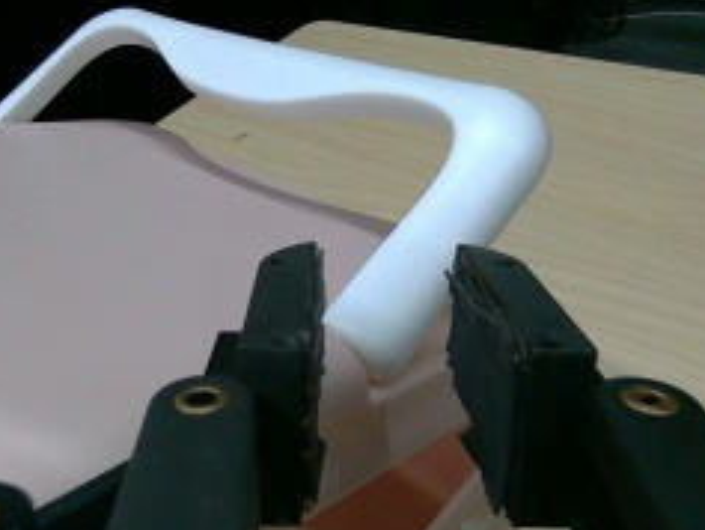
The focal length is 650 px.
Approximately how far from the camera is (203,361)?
0.443ft

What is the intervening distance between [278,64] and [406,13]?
1.753 metres

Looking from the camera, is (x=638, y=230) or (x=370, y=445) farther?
(x=638, y=230)

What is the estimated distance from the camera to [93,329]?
0.489ft

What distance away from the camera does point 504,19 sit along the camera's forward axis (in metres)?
1.682

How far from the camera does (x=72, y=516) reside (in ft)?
0.215

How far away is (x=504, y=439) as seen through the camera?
0.080 metres

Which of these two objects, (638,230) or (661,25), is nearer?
(638,230)

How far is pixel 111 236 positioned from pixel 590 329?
0.261 metres

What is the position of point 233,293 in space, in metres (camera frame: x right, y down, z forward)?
(-0.032, 0.008, 0.175)

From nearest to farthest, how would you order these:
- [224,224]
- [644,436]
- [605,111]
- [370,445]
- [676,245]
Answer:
[644,436] < [370,445] < [224,224] < [676,245] < [605,111]

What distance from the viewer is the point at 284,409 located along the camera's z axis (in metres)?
0.076

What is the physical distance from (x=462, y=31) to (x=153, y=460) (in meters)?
1.855

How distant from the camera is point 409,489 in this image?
30.4 centimetres

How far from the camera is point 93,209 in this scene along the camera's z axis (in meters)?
0.212

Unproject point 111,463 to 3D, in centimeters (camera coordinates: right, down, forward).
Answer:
(-3.5, 2.9, 9.3)

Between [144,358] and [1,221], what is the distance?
0.094 meters

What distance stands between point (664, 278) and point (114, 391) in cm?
33.6

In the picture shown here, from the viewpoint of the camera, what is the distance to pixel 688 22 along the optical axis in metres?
1.855

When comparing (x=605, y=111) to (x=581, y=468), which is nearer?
(x=581, y=468)

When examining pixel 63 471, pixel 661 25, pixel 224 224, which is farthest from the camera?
pixel 661 25

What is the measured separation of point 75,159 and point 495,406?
0.218 m

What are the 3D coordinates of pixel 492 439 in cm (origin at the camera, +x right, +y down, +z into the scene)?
(1.8, 2.2, 8.4)
